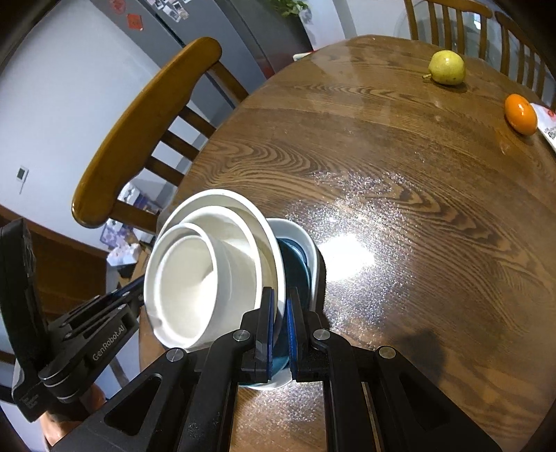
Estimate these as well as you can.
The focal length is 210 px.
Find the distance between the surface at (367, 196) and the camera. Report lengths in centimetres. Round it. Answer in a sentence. The surface at (367, 196) is at a depth of 19 cm.
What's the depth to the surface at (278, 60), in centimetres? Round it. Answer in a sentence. From where the picture was taken, the surface at (278, 60) is about 84 cm away.
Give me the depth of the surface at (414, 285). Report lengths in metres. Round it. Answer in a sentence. From the lens, the surface at (414, 285) is about 0.15 m away.
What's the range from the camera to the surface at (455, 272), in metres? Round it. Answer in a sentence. In camera coordinates, the surface at (455, 272) has a depth of 0.13 m.
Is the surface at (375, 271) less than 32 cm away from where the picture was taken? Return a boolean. True
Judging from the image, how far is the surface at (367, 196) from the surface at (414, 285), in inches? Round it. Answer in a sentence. The vector from the surface at (367, 196) to the surface at (414, 285) has a length of 4 in.
